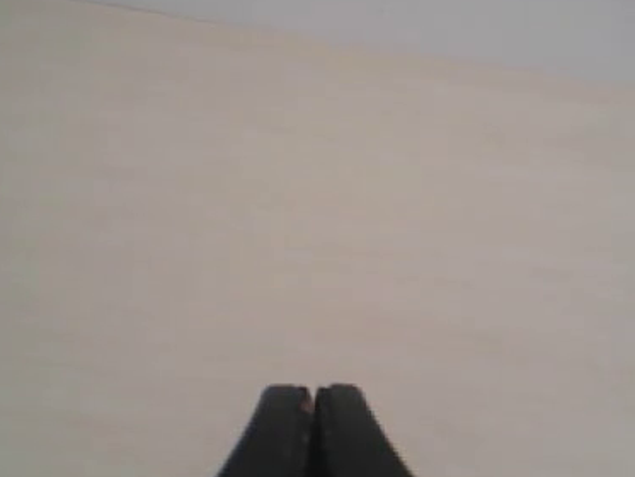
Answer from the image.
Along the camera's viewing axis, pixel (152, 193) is 17.8 in out.
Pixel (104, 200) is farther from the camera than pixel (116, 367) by 3.6 in.
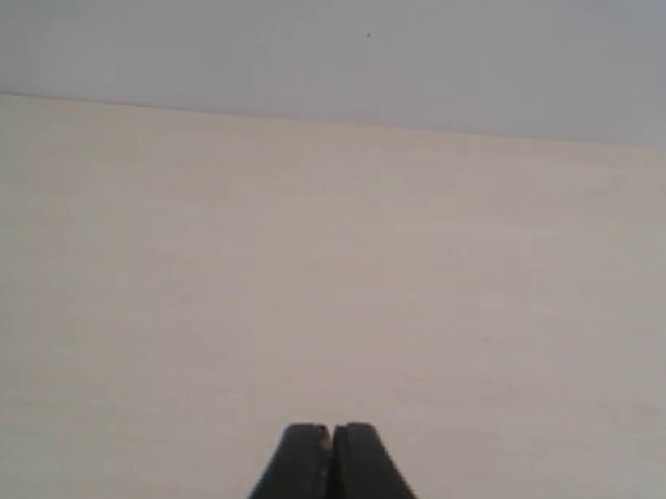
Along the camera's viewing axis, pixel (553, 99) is 26.4 in out.
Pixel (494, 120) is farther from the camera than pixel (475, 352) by 10.0 in.
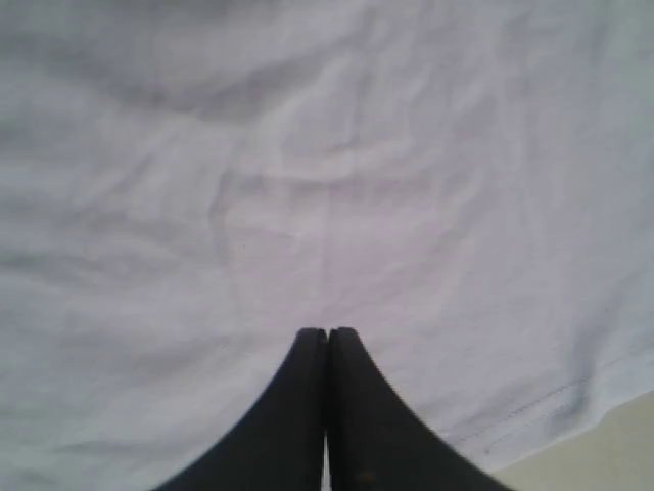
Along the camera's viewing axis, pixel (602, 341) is 8.7 in out.
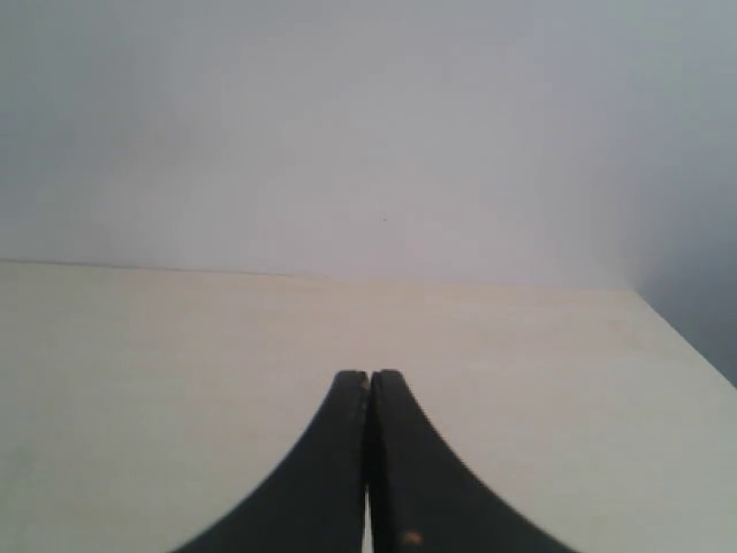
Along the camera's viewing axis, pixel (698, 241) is 26.8 in out.
